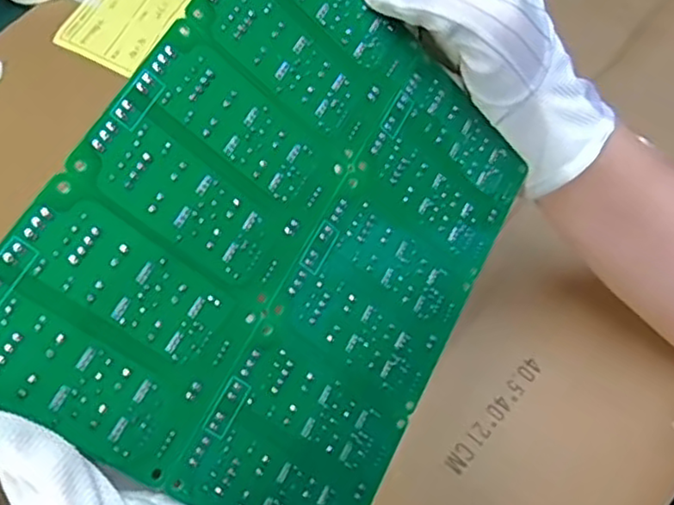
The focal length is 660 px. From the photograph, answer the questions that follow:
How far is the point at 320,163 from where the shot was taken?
26.2 cm

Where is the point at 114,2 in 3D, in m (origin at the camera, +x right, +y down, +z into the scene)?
(-0.190, -0.214, 0.551)

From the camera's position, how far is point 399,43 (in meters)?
0.28

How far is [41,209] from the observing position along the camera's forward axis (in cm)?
20.6

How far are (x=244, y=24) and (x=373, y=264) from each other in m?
0.11

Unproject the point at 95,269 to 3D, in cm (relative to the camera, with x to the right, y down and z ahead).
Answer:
(-7.9, 0.5, 21.5)

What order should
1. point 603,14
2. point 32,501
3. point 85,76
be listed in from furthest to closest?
point 603,14 > point 85,76 > point 32,501

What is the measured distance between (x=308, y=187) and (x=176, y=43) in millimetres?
73

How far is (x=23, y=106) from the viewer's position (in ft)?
1.73

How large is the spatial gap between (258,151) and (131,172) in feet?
0.16

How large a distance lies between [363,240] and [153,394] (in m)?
0.10

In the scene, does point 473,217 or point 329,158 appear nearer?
point 329,158

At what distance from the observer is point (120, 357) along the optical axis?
0.721 ft

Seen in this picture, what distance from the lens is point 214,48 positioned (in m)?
0.24

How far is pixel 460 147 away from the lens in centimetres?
30.5

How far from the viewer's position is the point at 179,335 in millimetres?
231

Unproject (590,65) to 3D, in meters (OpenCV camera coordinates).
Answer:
(0.257, -0.189, 0.656)

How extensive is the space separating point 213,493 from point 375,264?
109mm

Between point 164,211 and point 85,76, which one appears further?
point 85,76

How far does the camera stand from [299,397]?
258 millimetres

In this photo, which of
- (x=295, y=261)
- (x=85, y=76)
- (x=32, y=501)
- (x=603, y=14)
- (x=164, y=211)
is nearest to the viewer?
(x=32, y=501)

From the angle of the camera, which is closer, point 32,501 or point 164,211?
point 32,501

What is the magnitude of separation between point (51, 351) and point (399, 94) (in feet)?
0.56
